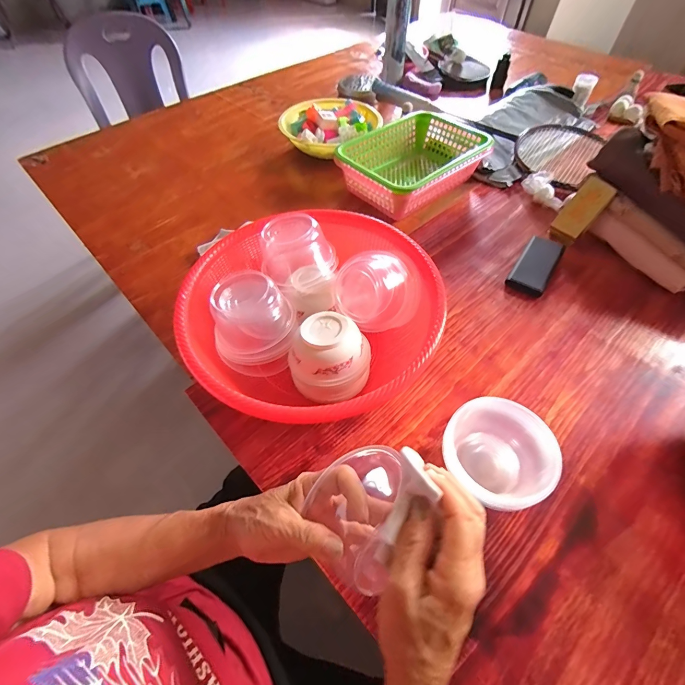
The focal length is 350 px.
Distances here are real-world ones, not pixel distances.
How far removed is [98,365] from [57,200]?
53.2cm

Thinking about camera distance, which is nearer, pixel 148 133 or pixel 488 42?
pixel 148 133

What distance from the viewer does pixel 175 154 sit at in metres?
0.89

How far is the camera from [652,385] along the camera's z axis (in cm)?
50.1

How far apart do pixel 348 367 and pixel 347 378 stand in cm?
1.7

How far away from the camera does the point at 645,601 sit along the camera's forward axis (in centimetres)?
36.6

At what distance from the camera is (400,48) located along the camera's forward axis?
105.1 cm

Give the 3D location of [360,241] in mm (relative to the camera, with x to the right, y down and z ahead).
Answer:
(28, -156, 540)

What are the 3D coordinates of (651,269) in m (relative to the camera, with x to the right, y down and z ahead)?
(0.542, -0.128, 0.610)

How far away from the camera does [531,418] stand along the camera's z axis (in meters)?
0.38

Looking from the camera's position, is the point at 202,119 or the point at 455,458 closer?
the point at 455,458

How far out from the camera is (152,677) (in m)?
0.25

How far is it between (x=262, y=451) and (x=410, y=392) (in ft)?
0.73

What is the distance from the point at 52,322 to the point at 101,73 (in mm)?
896

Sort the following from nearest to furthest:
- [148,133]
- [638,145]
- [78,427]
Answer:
[638,145]
[148,133]
[78,427]

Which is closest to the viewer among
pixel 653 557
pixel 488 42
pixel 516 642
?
pixel 516 642

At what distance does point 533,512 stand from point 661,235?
0.53 metres

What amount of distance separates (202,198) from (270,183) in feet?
0.54

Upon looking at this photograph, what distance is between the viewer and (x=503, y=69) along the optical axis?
43.30 inches

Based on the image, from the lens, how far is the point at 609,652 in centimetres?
34.4

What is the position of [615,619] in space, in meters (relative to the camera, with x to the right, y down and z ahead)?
(0.281, 0.286, 0.358)

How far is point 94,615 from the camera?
275mm

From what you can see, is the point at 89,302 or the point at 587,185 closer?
the point at 587,185
